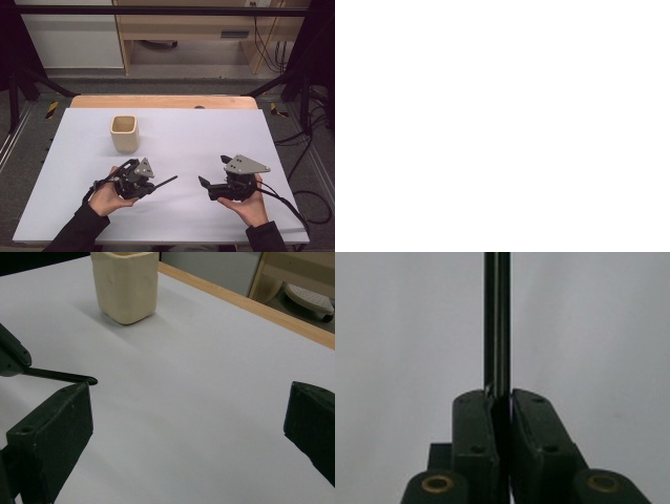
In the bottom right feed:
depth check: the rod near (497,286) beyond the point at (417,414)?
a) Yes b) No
b
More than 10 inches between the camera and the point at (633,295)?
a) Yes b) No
b
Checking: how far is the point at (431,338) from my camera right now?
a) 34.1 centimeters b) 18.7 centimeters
b
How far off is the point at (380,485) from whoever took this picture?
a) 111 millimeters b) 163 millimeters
b
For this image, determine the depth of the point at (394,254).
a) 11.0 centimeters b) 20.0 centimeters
b
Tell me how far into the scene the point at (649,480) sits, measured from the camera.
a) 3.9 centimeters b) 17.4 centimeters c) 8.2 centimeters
b
